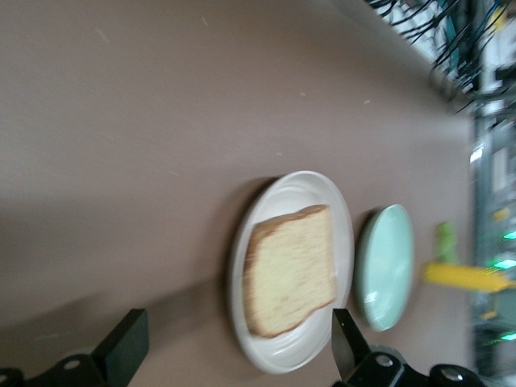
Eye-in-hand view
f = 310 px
The side of the image the blue plate @ (x=385, y=247) must move toward to reach the slice @ (x=289, y=272) is the left.
the depth move for the blue plate @ (x=385, y=247) to reach the slice @ (x=289, y=272), relative to the camera, is closer
